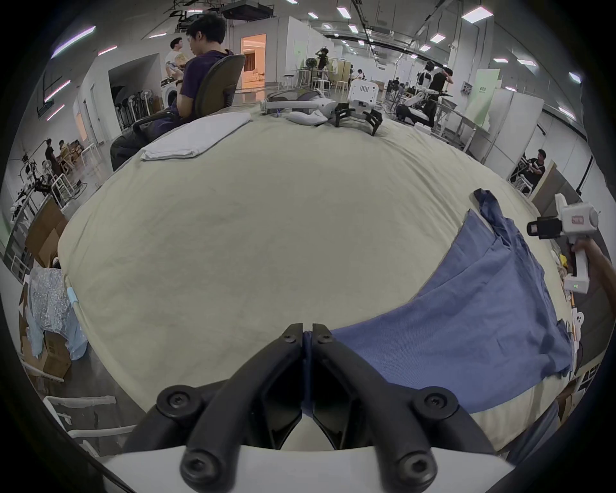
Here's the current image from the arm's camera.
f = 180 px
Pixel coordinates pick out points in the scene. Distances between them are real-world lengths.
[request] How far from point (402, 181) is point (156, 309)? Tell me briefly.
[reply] It's about 45.4 centimetres.
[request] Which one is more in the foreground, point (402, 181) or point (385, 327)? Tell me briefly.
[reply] The closer one is point (385, 327).
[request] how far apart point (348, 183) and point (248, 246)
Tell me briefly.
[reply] Around 19.9 centimetres.
